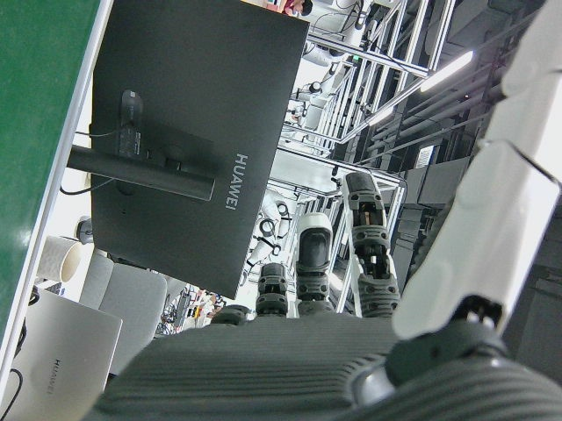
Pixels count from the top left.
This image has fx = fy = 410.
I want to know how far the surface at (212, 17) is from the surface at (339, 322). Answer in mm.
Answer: 584 mm
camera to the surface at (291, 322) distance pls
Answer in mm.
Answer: 102 mm
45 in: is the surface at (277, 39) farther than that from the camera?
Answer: no
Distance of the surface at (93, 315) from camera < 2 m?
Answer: yes
